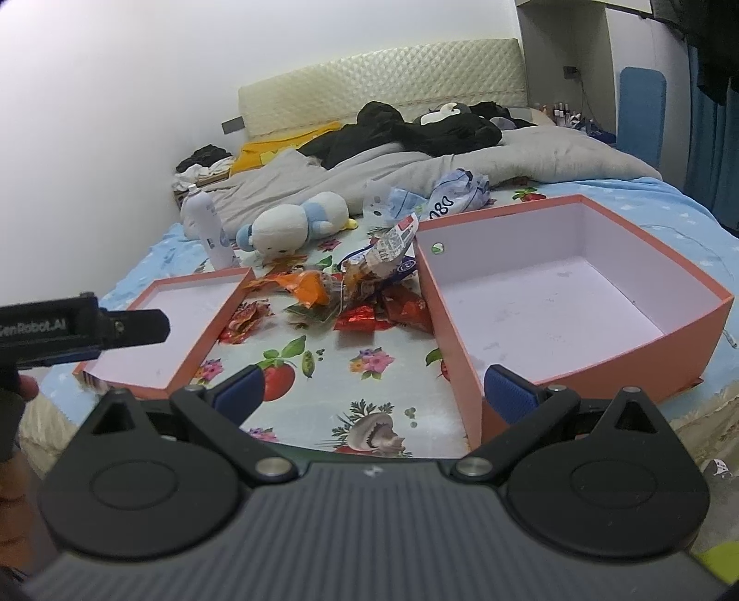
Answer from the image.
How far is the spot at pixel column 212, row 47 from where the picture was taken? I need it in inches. Close to 67.6 inches.
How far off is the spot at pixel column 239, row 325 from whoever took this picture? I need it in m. 0.551 meters from the camera.
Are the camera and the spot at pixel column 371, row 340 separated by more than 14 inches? Yes.
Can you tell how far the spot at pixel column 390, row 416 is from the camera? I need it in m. Somewhere near 0.360 meters.
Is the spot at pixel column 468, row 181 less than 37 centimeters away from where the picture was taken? No.
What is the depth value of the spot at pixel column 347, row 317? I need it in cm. The camera is 50.4 centimeters from the spot at pixel column 347, row 317.
